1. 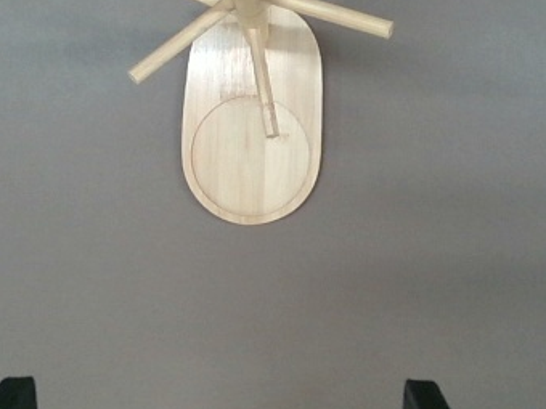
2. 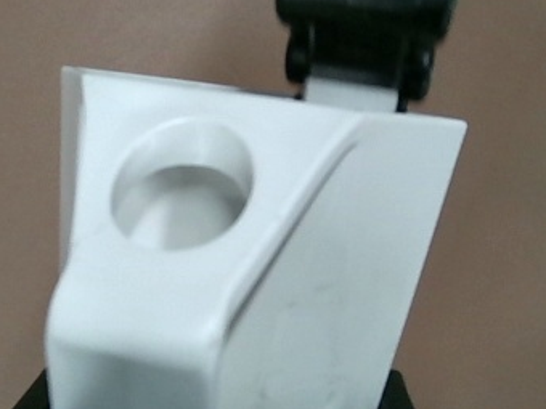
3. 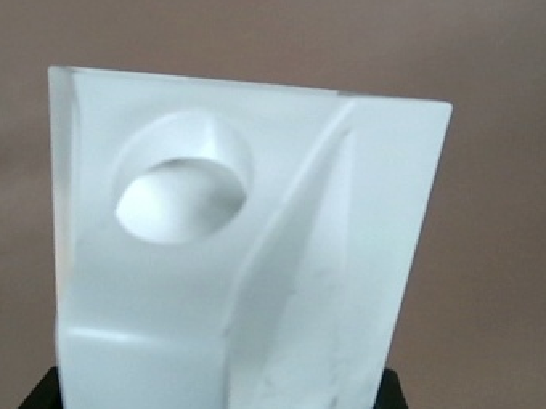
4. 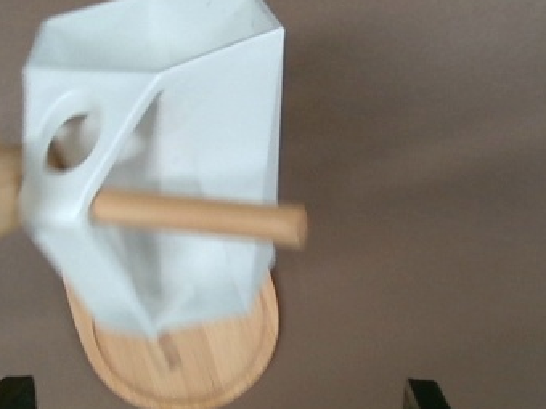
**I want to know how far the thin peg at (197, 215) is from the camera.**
Approximately 15.2cm.

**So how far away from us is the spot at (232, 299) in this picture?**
Roughly 21.0cm.

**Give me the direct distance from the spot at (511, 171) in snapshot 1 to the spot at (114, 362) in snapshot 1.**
Straight line: 45.3cm.

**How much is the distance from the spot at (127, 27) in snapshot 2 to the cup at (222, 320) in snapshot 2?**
Estimated: 49.8cm.

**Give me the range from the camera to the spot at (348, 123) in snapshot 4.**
42.8cm from the camera.

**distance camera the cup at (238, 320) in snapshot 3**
Somewhere near 10.7cm.

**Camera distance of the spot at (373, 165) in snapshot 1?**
Roughly 62.6cm.

